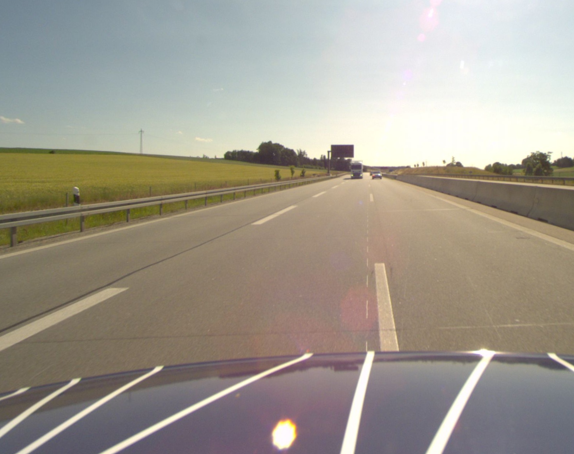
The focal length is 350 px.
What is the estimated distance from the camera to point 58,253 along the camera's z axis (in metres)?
9.62

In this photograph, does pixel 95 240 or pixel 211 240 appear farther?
pixel 95 240

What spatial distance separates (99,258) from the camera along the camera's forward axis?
8.68 metres

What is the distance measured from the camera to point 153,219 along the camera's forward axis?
15.7 meters

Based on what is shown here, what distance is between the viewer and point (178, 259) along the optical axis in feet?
26.5

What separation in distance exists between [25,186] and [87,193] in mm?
4220

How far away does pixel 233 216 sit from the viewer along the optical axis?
589 inches

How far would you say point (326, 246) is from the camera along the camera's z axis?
8.05 meters

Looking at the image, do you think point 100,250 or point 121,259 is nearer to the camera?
point 121,259

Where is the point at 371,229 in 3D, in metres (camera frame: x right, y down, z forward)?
(2.42, 0.10, 9.84)

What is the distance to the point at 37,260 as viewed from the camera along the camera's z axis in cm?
906

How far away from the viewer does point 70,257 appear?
9.05m

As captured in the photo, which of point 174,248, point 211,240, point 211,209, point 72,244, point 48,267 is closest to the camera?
point 48,267

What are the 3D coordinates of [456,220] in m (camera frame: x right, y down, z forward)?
(5.34, -0.14, 10.29)

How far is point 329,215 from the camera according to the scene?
535 inches

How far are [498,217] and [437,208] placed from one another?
3.23 metres

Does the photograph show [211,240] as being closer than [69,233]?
Yes

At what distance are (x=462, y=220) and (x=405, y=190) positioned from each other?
16.1 m

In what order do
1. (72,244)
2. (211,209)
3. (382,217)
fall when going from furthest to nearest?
1. (211,209)
2. (382,217)
3. (72,244)

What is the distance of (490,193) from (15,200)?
31473 mm

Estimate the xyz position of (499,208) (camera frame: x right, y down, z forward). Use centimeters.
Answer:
(809, -58, 1204)

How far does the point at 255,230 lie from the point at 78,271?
176 inches

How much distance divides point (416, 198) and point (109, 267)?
15.1 meters
